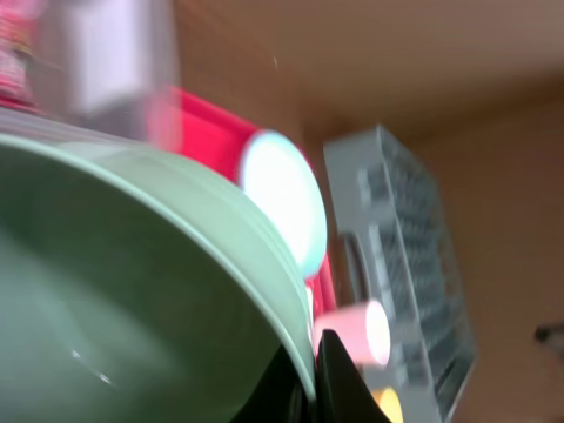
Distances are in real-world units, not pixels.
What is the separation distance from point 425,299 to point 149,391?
55.8 cm

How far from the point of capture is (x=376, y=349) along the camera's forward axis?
0.428 metres

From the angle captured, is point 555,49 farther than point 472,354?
No

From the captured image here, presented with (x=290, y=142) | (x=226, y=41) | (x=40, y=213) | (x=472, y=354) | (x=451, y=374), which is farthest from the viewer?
(x=472, y=354)

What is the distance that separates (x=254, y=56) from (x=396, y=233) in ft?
1.090

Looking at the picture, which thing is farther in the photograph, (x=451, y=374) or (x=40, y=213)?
(x=451, y=374)

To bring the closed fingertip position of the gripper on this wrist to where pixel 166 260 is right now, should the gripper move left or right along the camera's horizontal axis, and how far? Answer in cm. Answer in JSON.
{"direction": "left", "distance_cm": 4.5}

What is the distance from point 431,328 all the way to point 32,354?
58.3 cm

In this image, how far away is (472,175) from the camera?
945 mm

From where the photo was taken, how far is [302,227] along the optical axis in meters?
0.515

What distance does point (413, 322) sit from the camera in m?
0.551

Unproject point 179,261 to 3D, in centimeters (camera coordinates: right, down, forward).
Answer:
(-3.3, 1.6, 12.8)

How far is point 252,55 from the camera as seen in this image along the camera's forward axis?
1.743 feet

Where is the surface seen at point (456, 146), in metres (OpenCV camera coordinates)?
(0.461, -0.173, 0.970)

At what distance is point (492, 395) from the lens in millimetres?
875

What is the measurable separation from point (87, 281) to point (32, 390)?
0.117ft

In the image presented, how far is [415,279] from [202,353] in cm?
50.8

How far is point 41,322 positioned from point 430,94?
0.800 meters

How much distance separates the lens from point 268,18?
51.6 centimetres

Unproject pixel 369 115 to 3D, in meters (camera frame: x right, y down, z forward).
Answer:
(0.193, -0.210, 0.823)

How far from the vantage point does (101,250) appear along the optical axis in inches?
5.16

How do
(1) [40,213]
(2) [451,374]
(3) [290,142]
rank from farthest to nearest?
(2) [451,374], (3) [290,142], (1) [40,213]

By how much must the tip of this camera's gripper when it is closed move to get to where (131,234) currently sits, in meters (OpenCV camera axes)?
(-0.056, -0.027, 0.033)

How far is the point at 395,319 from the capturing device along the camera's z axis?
0.565m

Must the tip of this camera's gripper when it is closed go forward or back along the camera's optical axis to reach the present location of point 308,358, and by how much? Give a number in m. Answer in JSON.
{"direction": "back", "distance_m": 0.023}

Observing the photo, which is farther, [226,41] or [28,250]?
[226,41]

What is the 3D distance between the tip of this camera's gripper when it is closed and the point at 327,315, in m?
0.390
